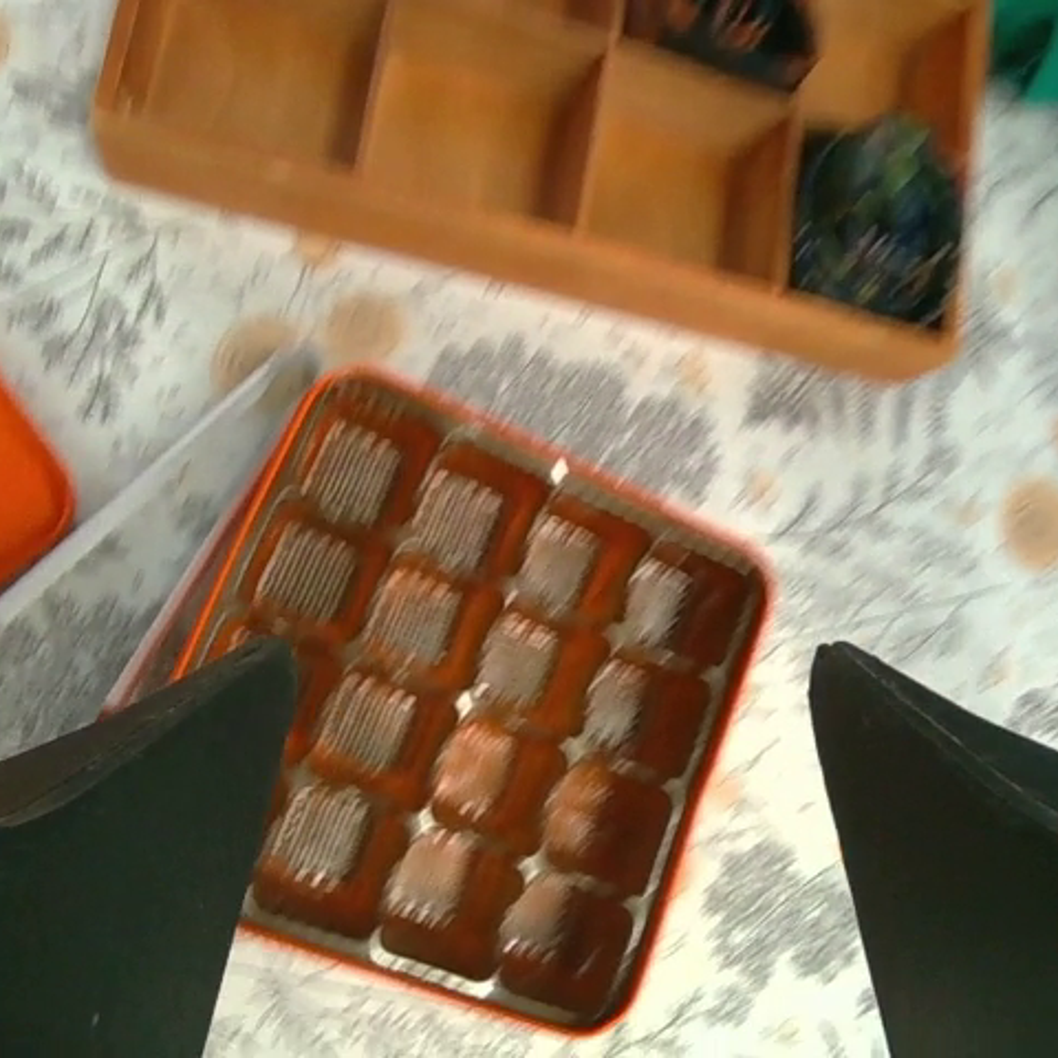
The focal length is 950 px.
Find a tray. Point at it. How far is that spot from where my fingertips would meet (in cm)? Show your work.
Where the fingertips would meet: at (552, 659), depth ≈ 14.9 cm
Tray: at (519, 618), depth ≈ 36.5 cm
Ahead = object depth − fingertip depth = 36.5 − 14.9 = 21.6 cm
Right of the fingertips ≈ -1.6 cm
Down from the fingertips ≈ 1.2 cm
Total distance = √(ahead² + right² + down²) = √(21.6² + (-1.6)² + 1.2²) = 21.7 cm
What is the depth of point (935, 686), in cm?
43.6
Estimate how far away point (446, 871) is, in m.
0.347
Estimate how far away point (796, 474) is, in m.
0.427
